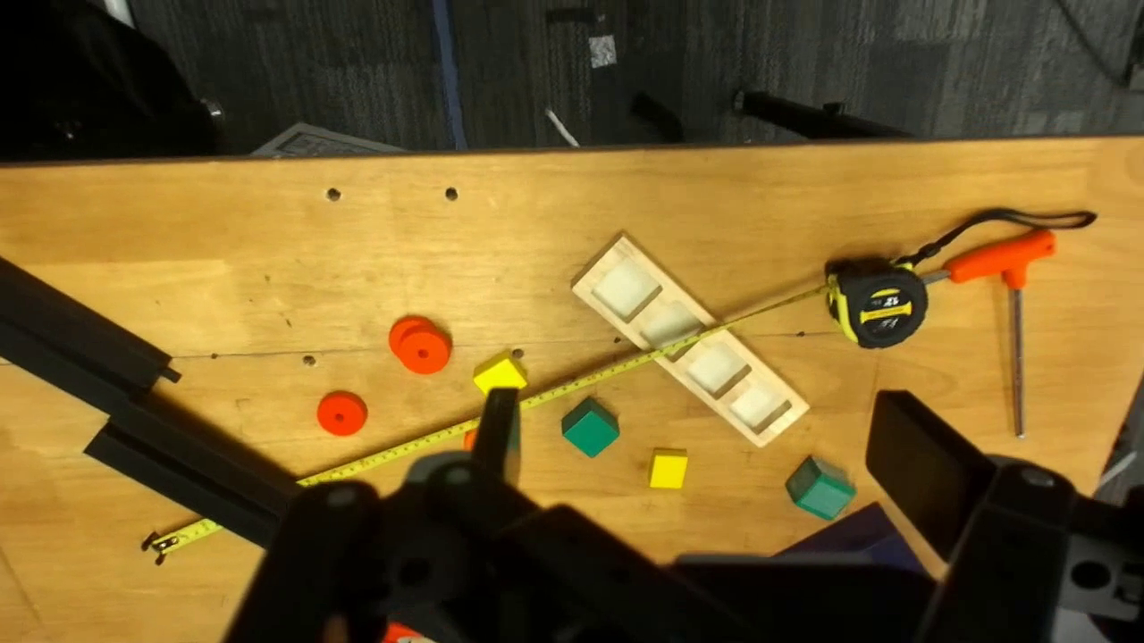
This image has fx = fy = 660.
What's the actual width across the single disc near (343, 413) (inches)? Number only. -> 1.5
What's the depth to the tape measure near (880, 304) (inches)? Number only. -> 18.4
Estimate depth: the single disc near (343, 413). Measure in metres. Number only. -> 0.509
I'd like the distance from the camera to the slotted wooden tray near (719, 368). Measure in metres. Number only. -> 0.516
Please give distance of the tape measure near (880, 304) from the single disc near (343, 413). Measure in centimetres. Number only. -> 40.8
